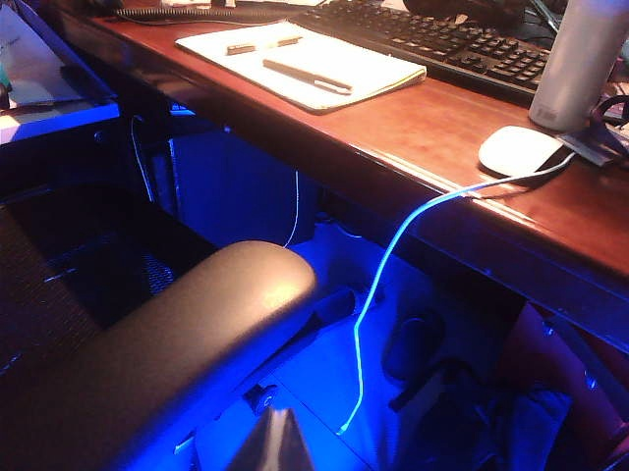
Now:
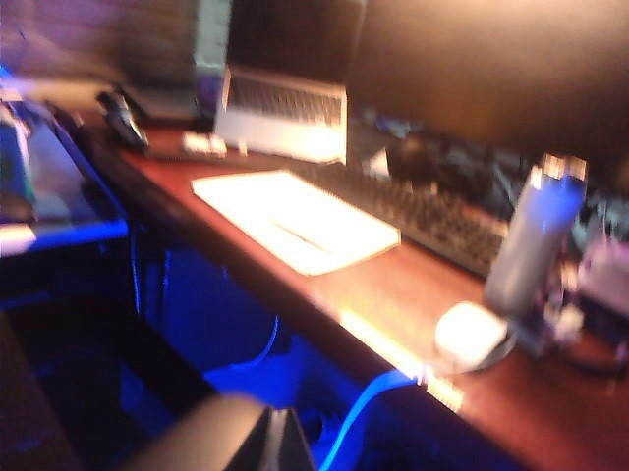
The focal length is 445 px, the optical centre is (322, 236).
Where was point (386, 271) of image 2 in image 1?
[413, 104]
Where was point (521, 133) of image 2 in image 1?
out of view
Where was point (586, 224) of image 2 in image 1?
out of view
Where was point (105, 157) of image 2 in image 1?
[77, 26]
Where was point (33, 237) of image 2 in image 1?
[16, 125]
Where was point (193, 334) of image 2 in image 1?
[212, 227]
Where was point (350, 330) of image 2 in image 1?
[381, 159]
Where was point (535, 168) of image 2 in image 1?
out of view
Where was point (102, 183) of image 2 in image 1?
[82, 63]
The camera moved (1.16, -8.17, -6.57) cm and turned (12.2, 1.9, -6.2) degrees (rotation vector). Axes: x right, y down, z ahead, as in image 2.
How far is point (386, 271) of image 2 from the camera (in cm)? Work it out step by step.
Match in image 1: (413, 104)
Lens distortion: small
Without the rotation = (413, 104) rotated by (-12.2, -1.9, 6.2) degrees = (403, 212)
Disparity in y = 212 - 271 = -59 px
Pixels from centre = 212 - 236 = -24 px
Depth = (focal length * move down - pixels from centre * move ahead) / disparity = (445 * (-8.17) - (-24) * (-6.57)) / (-59) = (-3635.65 - 157.68) / (-59) = -3793.33 / (-59) = 64.3 cm
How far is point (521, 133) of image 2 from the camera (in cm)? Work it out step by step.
Match in image 1: out of view, so can't triangulate
Depth ~ 87.6 cm
